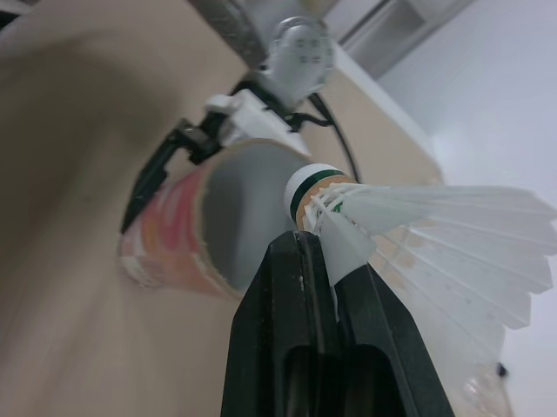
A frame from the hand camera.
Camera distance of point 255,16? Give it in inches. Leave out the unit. 9.3
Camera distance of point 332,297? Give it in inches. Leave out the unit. 2.6
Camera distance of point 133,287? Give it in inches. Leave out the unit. 9.0
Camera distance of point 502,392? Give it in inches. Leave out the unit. 20.8
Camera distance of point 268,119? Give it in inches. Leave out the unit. 9.1
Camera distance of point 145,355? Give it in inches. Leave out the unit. 8.5
